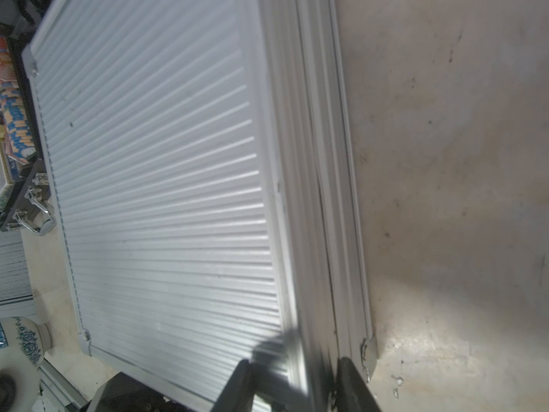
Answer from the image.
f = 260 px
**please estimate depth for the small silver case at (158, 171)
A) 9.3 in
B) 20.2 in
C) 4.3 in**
C

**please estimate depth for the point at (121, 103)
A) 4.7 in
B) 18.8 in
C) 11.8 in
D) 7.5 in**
A

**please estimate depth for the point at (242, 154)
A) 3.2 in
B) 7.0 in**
A

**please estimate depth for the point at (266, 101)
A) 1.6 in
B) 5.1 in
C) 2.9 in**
C

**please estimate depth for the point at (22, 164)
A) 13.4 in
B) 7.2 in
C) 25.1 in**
A

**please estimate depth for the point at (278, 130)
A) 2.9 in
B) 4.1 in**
A

